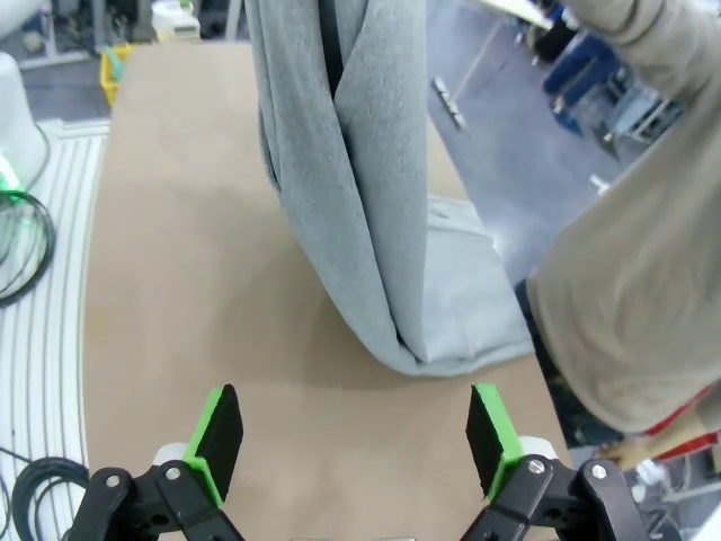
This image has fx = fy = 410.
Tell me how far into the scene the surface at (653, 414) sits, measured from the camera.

~0.488 meters

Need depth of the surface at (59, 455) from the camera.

~0.420 meters

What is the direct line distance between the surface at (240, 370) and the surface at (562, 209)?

~2.333 meters

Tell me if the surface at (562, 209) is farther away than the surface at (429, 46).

nope

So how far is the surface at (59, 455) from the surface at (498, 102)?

~3.075 meters

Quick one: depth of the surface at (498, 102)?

~2.660 meters

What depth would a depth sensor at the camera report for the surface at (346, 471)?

~0.414 meters

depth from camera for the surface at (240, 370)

~0.432 meters

